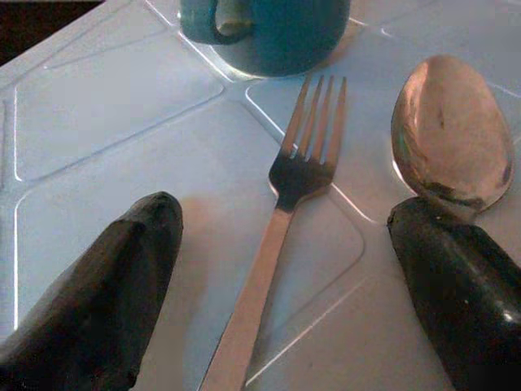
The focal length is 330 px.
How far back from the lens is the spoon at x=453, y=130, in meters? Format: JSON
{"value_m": 0.108}

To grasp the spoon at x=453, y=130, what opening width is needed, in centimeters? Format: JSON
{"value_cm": 4.1}

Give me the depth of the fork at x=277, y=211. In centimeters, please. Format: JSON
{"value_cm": 10.8}

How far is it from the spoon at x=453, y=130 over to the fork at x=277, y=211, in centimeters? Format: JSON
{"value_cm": 6.4}

